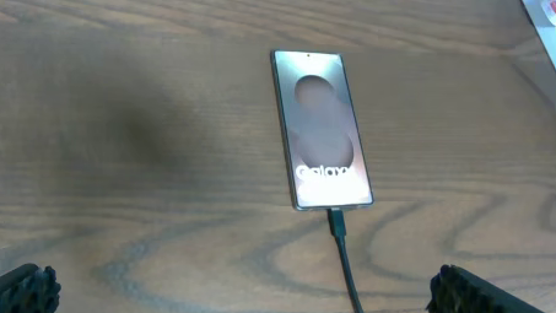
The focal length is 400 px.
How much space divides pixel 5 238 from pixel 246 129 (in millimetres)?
205

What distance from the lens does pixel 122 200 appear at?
29.8 centimetres

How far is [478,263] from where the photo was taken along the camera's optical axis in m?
0.401

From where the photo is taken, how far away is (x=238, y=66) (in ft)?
1.251

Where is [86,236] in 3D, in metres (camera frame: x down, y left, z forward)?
(0.058, 0.140, 0.280)

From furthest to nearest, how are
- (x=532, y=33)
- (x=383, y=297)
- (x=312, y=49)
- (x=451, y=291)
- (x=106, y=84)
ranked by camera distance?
(x=532, y=33) → (x=312, y=49) → (x=383, y=297) → (x=106, y=84) → (x=451, y=291)

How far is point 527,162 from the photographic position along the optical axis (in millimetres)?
480

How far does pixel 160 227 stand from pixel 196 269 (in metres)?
0.043

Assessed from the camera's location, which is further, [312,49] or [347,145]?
[312,49]

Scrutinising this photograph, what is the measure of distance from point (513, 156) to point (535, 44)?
205 mm

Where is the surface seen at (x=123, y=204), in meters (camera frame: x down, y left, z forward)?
(0.037, 0.119, 0.297)

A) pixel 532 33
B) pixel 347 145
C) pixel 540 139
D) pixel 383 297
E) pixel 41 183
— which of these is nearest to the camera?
pixel 41 183

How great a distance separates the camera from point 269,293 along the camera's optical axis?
1.035 feet

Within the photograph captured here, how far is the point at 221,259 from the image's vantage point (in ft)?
1.020

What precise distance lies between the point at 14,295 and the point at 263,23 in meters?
0.375

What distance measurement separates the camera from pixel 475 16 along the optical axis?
1.812ft

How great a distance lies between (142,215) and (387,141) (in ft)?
0.821

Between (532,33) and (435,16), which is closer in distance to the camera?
(435,16)

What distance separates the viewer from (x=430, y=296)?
36.8 centimetres

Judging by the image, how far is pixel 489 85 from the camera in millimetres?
508

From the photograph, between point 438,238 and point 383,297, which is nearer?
point 383,297

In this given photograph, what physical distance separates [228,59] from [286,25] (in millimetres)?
84

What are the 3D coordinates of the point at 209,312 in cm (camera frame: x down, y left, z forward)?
(11.5, 5.2, 29.4)
